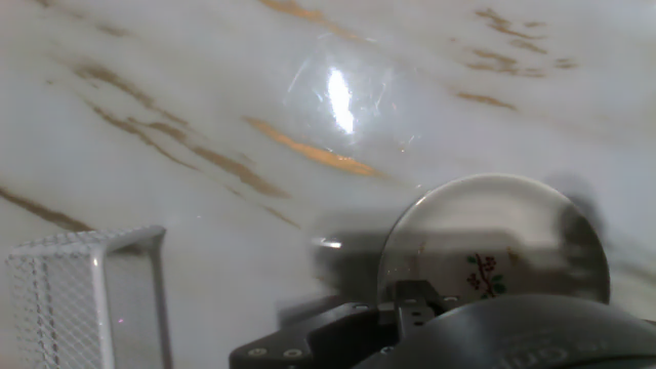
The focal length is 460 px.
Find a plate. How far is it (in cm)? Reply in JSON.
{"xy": [493, 237], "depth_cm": 21.1}
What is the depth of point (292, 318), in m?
0.230
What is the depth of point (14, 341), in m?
0.231
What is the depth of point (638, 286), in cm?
22.4
